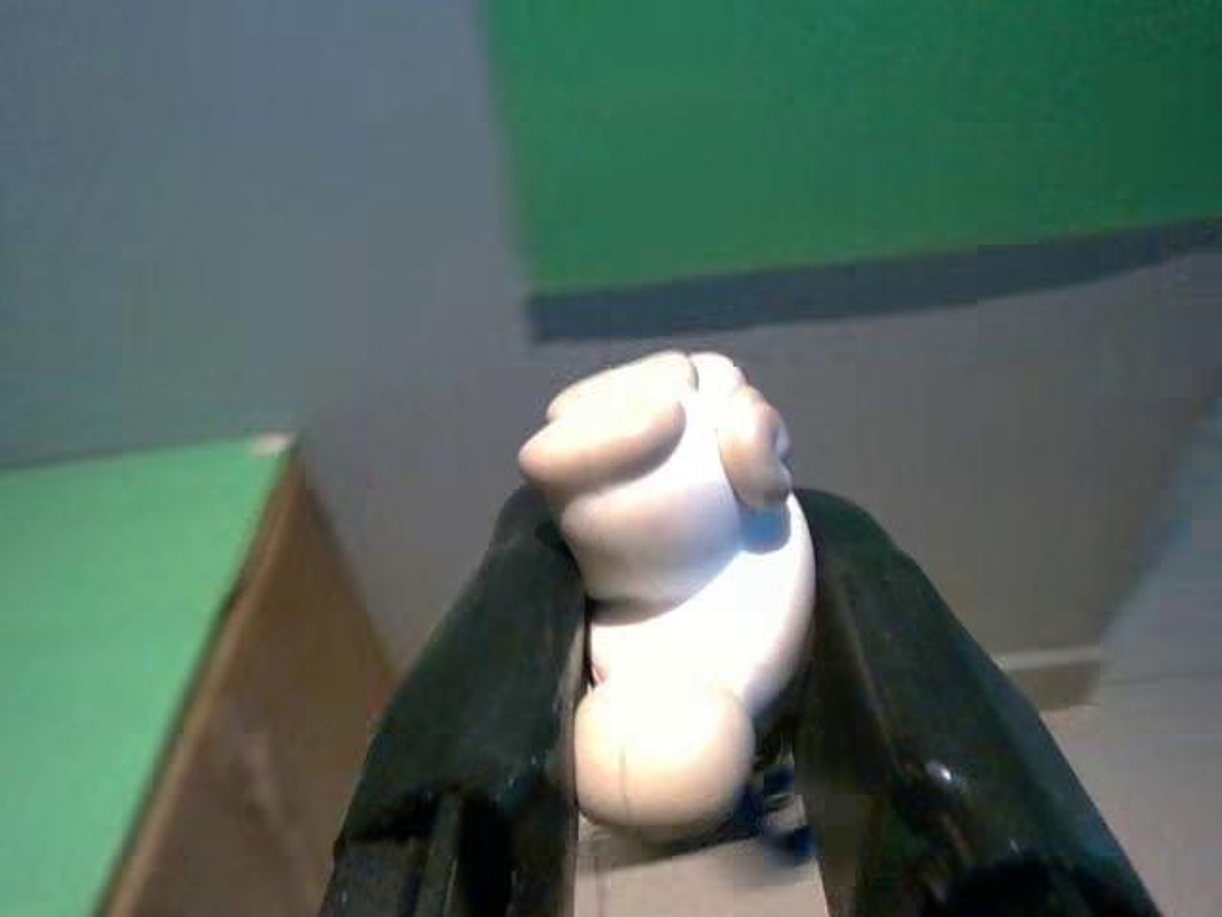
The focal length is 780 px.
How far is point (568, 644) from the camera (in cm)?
6.8
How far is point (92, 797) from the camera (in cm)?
39.2
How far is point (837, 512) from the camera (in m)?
0.081
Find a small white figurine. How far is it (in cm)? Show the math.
Pixel: (655, 463)
Edges: (593, 608), (813, 570)
Size in pixels = √((813 - 593)² + (608 - 570)²) = 223 px
True size ≈ 2.2 cm
Distance = focal length × true size / size in pixels = 780 × 2.2 / 223 = 7.7 cm
